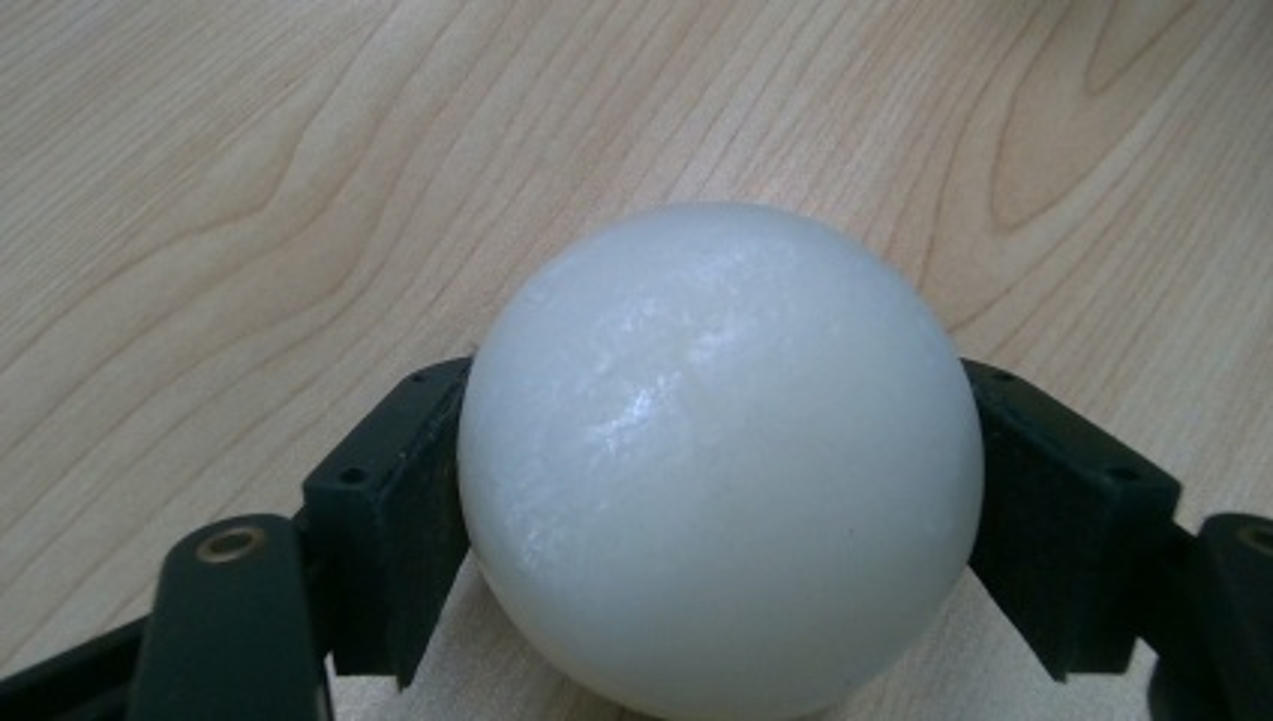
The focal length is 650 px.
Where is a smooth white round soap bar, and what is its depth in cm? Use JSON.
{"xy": [722, 437], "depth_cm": 6.6}
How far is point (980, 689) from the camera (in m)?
0.098
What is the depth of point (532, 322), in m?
0.076
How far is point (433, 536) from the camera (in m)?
0.076
